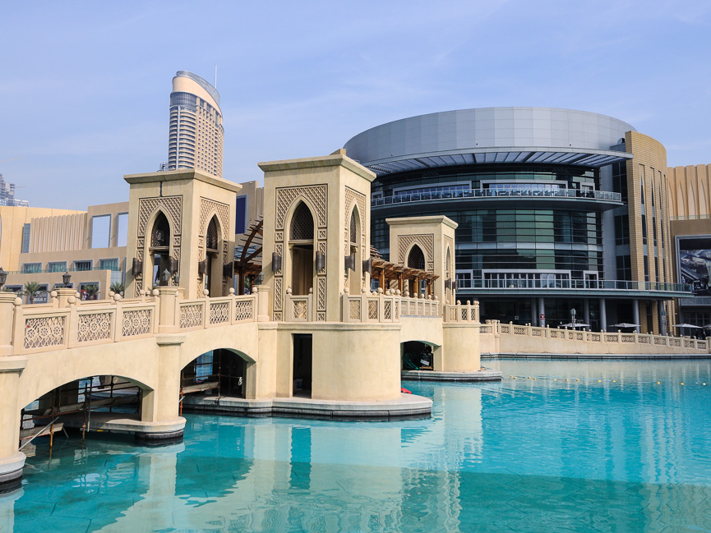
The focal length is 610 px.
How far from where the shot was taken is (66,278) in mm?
16198

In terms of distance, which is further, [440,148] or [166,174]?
[440,148]

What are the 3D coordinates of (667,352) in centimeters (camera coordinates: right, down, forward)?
(2271, 629, 4483)

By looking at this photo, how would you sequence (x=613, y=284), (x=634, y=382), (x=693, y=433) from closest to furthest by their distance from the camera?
(x=693, y=433)
(x=634, y=382)
(x=613, y=284)

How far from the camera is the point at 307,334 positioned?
66.1ft

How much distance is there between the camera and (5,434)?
1038 centimetres

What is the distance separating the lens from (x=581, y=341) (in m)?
44.6

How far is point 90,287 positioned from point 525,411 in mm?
60437

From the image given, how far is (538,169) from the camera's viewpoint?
57.9m

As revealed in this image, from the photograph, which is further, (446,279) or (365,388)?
(446,279)

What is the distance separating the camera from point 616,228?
192 ft

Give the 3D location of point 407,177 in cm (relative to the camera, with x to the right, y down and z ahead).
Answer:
(518, -890, 6146)

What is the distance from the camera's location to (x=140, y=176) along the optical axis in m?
21.0

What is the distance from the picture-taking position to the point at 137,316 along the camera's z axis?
14.4m

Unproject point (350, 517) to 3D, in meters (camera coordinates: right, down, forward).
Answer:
(-0.08, 4.13, 10.08)

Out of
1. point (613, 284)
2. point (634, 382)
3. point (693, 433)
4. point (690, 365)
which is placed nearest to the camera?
point (693, 433)

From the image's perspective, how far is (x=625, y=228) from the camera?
57.7 meters

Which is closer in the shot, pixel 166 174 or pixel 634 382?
pixel 166 174

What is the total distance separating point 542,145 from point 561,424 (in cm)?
4202

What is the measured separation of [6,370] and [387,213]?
5193cm

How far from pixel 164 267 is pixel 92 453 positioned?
29.7 feet

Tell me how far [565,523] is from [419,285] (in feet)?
73.5

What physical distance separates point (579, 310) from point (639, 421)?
128 ft
